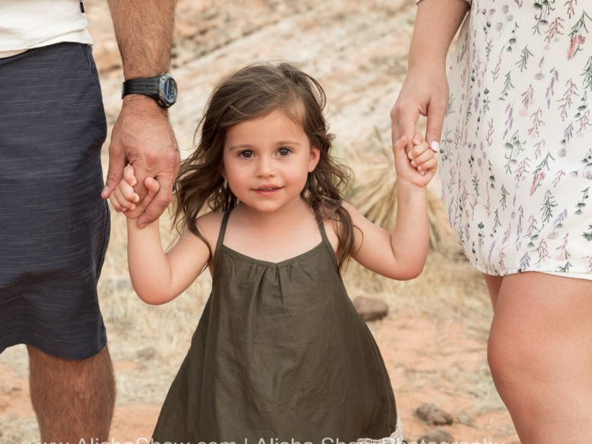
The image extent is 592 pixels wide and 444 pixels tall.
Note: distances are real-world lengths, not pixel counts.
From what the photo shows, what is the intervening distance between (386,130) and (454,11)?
557cm

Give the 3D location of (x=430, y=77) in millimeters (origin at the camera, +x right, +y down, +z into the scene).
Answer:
(331, -355, 2035)

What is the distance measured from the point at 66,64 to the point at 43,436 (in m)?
1.01

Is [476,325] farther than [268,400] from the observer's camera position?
Yes

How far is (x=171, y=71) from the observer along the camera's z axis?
915 centimetres

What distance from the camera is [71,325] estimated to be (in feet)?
6.75

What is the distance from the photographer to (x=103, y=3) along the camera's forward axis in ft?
33.0

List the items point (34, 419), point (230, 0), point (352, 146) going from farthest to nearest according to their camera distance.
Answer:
point (230, 0) → point (352, 146) → point (34, 419)

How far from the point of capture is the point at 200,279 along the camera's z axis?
16.6ft

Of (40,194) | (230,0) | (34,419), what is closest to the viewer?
(40,194)

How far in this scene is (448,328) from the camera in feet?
15.0

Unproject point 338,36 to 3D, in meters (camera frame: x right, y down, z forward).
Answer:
(0.49, -2.15, 9.54)

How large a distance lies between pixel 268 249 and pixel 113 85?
7.30 metres

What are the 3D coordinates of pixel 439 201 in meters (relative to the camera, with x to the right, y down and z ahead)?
(0.96, -0.13, 5.50)

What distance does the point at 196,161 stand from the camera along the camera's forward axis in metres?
2.17

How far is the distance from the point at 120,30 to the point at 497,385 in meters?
1.21

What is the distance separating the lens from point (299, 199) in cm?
211

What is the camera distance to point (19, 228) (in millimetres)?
1931

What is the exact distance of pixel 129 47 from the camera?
198 centimetres

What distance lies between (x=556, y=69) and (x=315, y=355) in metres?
0.85

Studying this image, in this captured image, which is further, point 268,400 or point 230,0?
point 230,0

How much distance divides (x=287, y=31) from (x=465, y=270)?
5.12 meters

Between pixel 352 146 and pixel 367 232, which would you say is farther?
pixel 352 146
